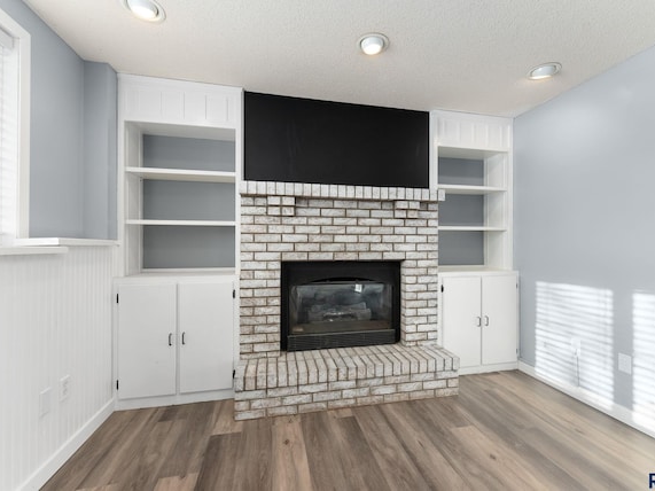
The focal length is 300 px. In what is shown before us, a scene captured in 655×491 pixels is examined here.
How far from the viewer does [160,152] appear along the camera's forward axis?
107 inches

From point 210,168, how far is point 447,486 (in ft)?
9.36

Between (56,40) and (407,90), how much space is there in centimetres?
241

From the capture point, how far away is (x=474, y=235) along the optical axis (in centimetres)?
340

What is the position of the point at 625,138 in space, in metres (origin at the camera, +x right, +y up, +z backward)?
(2.10, 0.75, -2.09)

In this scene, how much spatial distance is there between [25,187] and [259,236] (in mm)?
1382

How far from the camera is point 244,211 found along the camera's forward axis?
247cm

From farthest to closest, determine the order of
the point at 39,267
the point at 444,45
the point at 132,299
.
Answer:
the point at 132,299 → the point at 444,45 → the point at 39,267

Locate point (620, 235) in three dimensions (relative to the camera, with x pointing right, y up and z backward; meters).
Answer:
(2.09, 0.07, -2.13)

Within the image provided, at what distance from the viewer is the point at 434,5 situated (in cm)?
160

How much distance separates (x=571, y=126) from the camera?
8.11 feet

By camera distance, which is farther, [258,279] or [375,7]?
[258,279]

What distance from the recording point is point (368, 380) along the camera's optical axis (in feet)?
7.65

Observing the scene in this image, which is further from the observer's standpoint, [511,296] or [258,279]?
[511,296]

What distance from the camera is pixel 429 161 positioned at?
2860mm

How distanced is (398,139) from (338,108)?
0.61 metres

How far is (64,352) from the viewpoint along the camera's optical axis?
1.78 meters

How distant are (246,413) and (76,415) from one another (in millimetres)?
999

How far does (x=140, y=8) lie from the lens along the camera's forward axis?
165cm

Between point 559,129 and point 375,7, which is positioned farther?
point 559,129

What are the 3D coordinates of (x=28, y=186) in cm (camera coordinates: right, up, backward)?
(-164, 32, -169)

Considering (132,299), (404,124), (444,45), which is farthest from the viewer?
(404,124)

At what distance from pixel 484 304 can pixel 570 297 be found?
2.18ft
